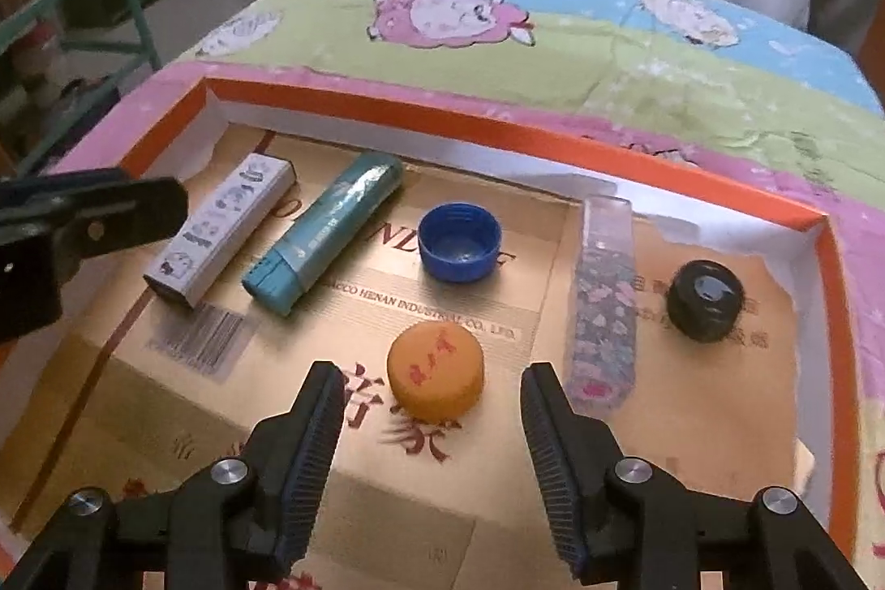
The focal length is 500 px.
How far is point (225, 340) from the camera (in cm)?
16.6
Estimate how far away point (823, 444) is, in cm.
12.0
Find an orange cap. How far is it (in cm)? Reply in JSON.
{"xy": [436, 368], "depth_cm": 14.5}
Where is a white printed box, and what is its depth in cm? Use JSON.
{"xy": [223, 230], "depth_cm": 18.5}
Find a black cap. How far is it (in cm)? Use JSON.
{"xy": [706, 299], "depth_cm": 15.8}
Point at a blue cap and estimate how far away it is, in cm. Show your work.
Pixel: (460, 242)
Edges: (418, 243), (500, 243)
Span in pixels = 500 - 418 = 82 px
True span ≈ 3.0 cm
Depth = focal length * true span / span in pixels = 500 * 3.0 / 82 = 18.3 cm
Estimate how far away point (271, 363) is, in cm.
16.1
